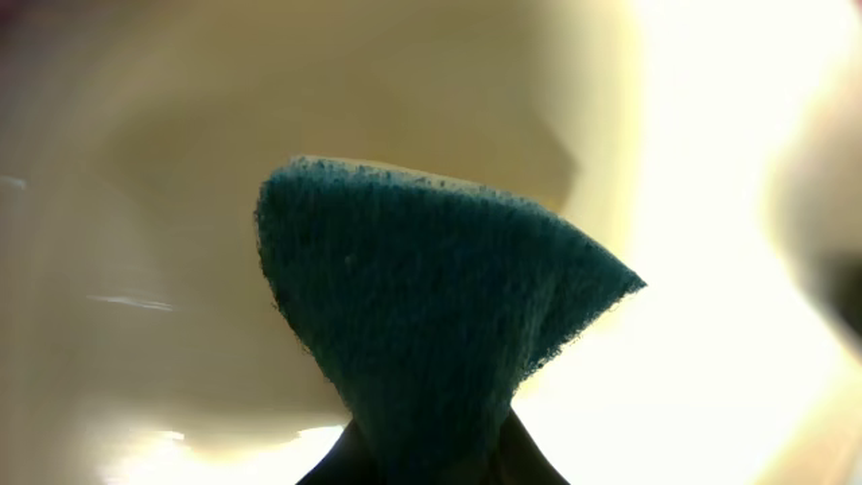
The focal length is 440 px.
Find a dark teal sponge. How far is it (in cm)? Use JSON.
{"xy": [438, 283], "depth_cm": 6.4}
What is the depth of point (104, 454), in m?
0.083
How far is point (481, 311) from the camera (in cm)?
6.5
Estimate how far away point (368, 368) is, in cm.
6.6
